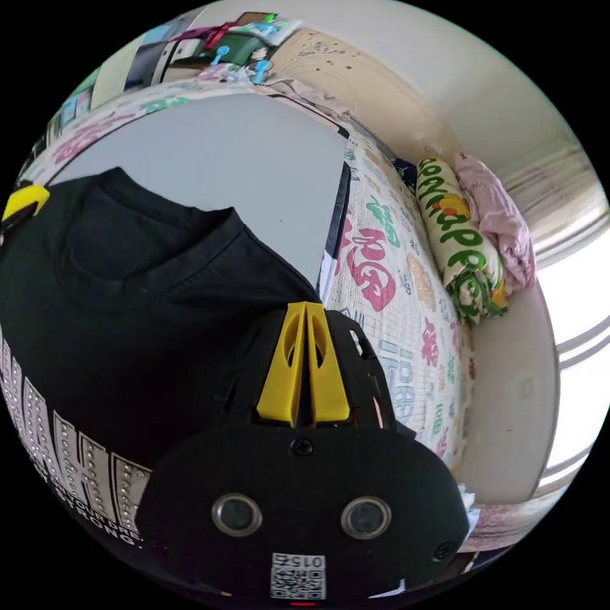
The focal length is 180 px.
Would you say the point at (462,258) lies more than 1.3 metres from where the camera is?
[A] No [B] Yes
[A]
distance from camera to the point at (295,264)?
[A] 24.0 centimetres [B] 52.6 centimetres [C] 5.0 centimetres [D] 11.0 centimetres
[A]
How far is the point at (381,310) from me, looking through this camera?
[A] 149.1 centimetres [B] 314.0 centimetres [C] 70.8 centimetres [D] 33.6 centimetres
[D]
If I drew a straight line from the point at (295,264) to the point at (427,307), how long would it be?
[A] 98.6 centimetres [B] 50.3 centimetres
[B]
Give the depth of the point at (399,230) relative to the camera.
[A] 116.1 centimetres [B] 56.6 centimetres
[B]
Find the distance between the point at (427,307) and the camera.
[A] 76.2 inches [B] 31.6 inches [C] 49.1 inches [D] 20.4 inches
[D]
